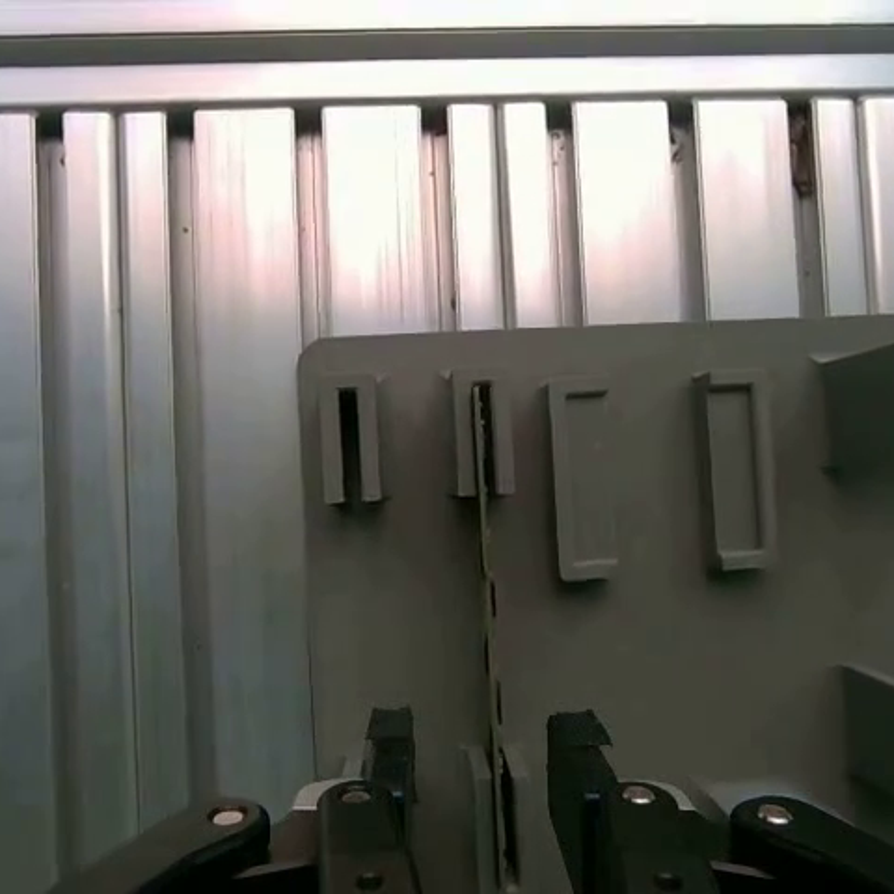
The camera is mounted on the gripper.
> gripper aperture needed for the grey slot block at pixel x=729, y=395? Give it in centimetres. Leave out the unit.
2.0
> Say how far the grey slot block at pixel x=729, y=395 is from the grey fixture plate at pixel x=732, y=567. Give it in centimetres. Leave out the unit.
5.0
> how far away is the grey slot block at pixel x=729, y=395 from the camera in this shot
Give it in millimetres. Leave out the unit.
216
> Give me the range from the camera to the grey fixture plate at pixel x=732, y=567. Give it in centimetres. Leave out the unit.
21.2
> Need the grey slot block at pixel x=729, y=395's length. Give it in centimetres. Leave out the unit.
5.7
